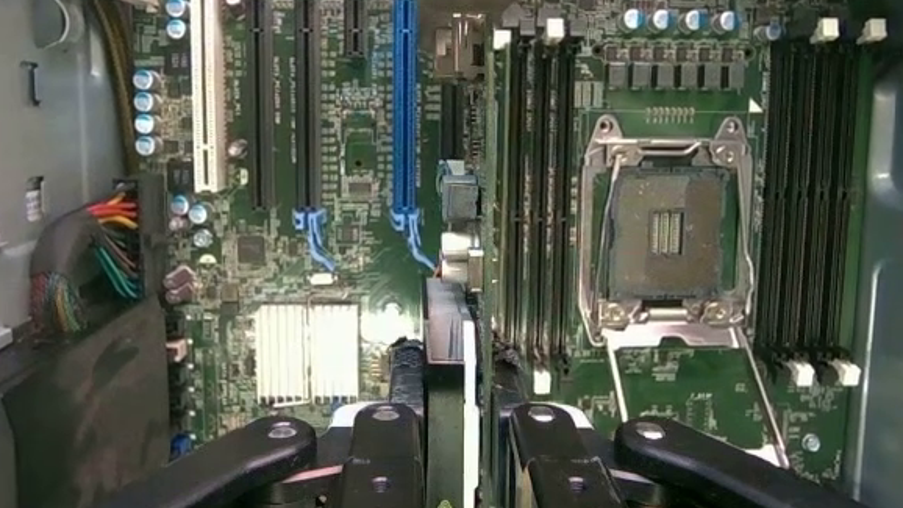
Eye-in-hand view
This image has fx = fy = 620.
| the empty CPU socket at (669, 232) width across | 55 mm |
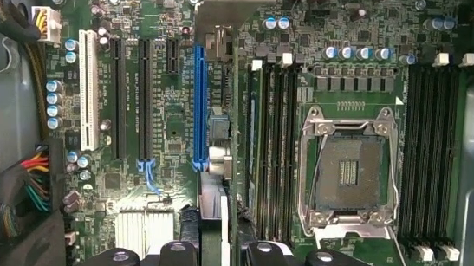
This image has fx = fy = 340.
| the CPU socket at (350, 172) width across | 75 mm |
